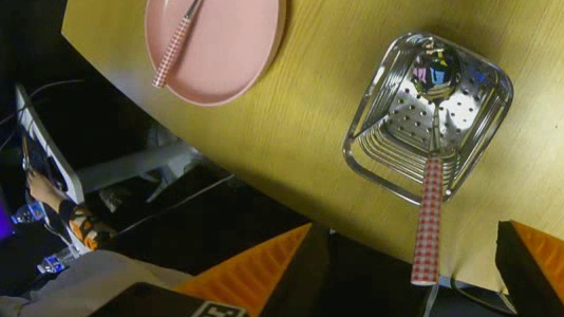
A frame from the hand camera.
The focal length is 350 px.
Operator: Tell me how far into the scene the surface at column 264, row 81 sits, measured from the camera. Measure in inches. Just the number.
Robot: 13.4
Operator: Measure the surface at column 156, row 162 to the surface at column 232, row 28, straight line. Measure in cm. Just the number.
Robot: 129.8
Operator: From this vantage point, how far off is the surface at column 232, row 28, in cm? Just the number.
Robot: 33.5
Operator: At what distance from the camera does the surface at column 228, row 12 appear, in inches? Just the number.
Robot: 13.1
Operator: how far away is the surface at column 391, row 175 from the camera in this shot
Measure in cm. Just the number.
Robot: 30.1
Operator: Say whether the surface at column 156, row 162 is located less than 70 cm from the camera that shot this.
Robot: No
